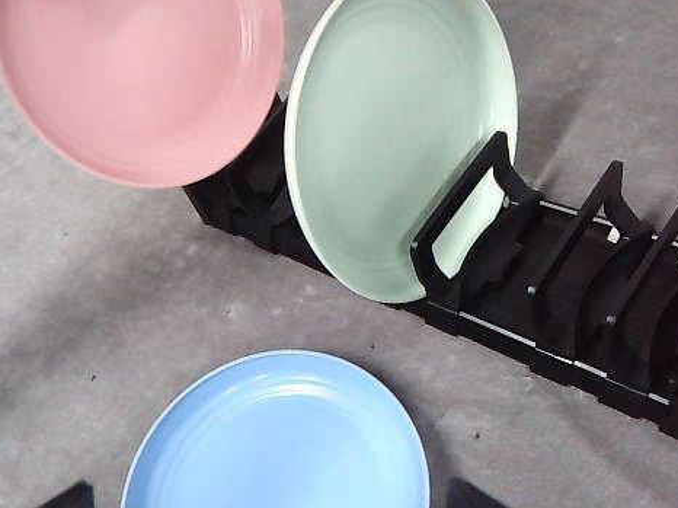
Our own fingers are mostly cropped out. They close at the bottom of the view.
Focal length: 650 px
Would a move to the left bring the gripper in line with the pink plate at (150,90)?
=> yes
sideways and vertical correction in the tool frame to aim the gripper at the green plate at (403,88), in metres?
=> 0.085 m to the right, then 0.073 m up
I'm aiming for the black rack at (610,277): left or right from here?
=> right
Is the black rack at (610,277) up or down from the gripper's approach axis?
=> down
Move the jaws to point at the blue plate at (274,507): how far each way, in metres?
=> 0.004 m to the right, then 0.174 m down
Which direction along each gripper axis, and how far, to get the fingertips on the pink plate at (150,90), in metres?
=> 0.076 m to the left, then 0.071 m up, then 0.353 m forward
